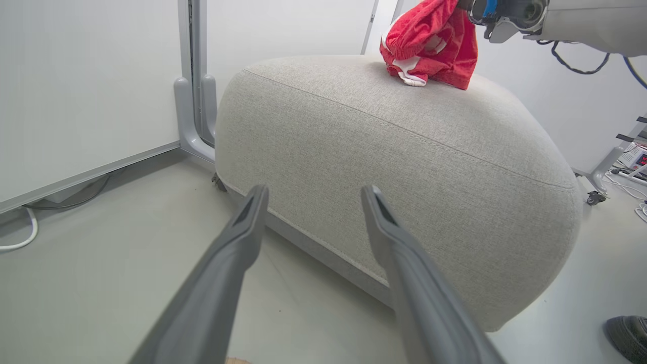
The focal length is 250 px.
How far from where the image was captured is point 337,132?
32.3 centimetres

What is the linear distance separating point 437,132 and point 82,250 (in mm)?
622

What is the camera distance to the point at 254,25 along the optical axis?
2.288ft

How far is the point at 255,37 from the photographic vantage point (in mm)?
718

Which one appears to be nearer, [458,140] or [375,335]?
[458,140]

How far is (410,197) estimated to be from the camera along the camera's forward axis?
29.2 cm

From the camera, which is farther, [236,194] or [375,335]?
[236,194]

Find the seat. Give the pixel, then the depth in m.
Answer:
[394,152], 0.294 m

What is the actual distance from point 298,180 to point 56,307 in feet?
1.366

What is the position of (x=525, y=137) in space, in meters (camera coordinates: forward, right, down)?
(0.299, 0.252, -0.048)

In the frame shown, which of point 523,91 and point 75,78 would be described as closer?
point 75,78

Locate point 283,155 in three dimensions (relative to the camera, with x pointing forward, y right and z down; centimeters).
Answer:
(37.3, -6.1, -3.1)

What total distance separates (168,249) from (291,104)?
0.371 m

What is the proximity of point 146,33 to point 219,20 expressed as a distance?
0.188 metres

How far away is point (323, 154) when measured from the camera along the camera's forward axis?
0.337 metres

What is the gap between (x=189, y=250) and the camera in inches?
18.68

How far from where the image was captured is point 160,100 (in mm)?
558

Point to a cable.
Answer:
(21, 244)

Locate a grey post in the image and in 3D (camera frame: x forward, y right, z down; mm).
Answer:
(194, 91), at (633, -338, -222)

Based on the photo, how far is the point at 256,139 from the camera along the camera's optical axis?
392 millimetres
